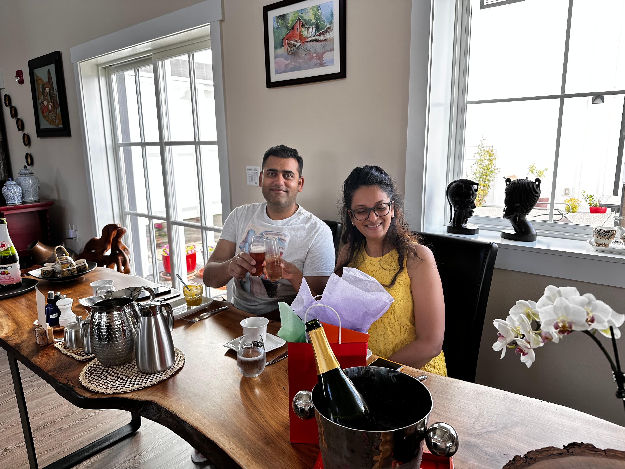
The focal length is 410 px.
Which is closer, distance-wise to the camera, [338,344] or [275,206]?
[338,344]

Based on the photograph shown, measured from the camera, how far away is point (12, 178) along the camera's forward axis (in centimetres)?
416

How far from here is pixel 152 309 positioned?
107cm

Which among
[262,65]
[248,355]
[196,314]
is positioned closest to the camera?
[248,355]

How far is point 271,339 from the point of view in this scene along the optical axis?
126cm

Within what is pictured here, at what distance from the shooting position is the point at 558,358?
5.06 feet

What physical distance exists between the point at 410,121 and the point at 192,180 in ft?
5.98

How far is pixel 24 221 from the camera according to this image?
12.4 ft

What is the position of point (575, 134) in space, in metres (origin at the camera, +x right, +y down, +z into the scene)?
(1.03, -0.39, 1.59)

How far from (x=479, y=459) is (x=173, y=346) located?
2.61 ft

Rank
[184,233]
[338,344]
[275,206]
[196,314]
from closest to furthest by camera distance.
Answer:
1. [338,344]
2. [196,314]
3. [275,206]
4. [184,233]

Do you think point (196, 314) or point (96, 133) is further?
point (96, 133)

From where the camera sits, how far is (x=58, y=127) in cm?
371

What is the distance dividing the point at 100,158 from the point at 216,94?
168 centimetres

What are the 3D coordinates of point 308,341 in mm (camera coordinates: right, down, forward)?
(-9, 210, 796)

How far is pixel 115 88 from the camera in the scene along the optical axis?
3.49 m

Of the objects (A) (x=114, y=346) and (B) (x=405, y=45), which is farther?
(B) (x=405, y=45)

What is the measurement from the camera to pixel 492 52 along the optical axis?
1727mm

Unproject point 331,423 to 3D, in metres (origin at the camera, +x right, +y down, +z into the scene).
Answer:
(0.03, 0.28, 0.60)

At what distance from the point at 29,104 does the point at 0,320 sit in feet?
10.8

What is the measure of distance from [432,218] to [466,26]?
0.84 m

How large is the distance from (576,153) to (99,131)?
353cm

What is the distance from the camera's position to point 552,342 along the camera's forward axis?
1.60 m
